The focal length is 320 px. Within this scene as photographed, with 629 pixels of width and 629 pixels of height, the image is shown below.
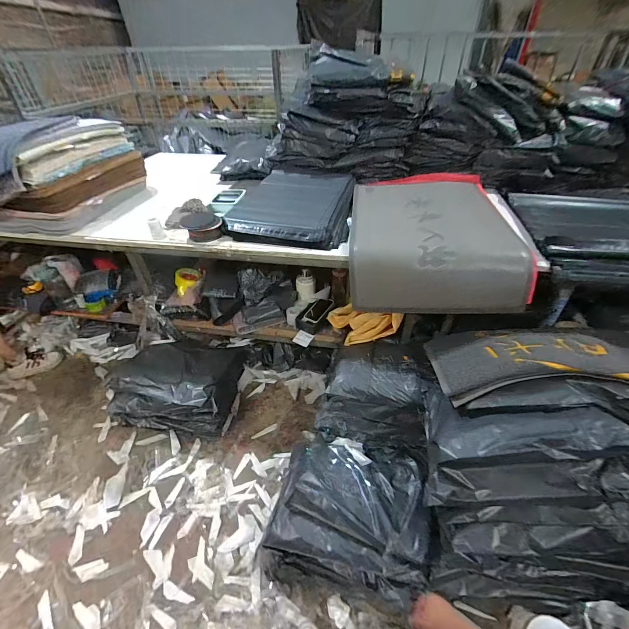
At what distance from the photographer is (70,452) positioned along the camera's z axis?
1358 mm

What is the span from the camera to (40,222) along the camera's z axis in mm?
1323

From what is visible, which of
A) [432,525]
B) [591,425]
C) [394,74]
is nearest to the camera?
[591,425]

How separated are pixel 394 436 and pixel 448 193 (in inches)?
40.27

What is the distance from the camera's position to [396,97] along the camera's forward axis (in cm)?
135.2

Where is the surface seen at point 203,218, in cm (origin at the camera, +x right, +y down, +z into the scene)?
(-43.4, -37.7, 125.0)

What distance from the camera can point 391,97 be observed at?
4.459ft

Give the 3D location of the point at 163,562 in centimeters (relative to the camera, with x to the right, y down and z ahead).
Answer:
(-51.2, 84.1, 108.4)

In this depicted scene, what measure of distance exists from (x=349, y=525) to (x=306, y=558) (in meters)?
0.187

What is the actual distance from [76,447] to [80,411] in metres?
0.176

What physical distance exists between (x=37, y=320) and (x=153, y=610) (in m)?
1.714

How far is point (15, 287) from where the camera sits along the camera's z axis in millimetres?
1652

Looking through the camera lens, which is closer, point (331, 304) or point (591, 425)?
point (591, 425)

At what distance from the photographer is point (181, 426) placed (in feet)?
4.560

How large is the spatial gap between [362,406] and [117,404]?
40.55 inches

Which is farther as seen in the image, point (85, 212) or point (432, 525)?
point (85, 212)

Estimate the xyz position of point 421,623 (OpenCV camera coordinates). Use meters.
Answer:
(0.176, 0.506, 0.523)

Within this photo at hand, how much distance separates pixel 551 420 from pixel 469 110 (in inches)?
48.16

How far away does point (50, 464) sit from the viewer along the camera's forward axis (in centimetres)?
132.0

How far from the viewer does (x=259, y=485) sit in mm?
1272

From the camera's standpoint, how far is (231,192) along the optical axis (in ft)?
4.647

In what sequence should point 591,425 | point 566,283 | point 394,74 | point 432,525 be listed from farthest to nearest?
point 394,74 > point 566,283 > point 432,525 > point 591,425

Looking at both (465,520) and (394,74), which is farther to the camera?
(394,74)
